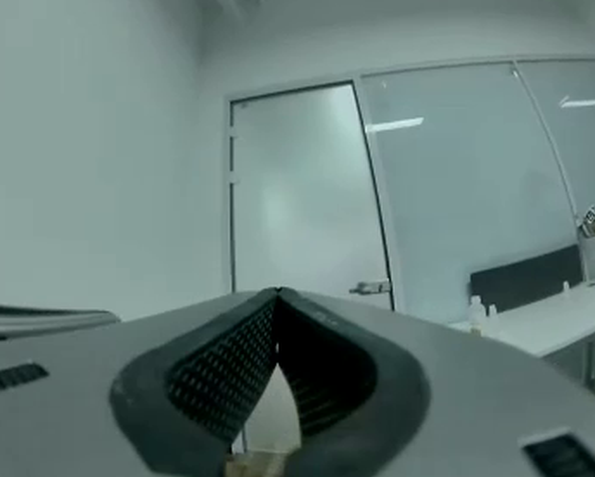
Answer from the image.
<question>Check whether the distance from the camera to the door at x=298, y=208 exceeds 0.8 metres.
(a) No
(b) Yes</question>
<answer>(b)</answer>
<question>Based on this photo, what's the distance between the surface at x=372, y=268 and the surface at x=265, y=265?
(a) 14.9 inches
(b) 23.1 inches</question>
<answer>(b)</answer>
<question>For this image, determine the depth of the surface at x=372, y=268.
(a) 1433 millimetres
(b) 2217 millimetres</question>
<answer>(a)</answer>
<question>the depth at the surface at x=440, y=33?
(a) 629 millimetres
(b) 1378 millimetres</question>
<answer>(b)</answer>
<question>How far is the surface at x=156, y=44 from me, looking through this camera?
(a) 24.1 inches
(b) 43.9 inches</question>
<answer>(b)</answer>
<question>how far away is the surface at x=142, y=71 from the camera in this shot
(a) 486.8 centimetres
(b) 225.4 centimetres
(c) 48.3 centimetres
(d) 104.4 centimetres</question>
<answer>(d)</answer>
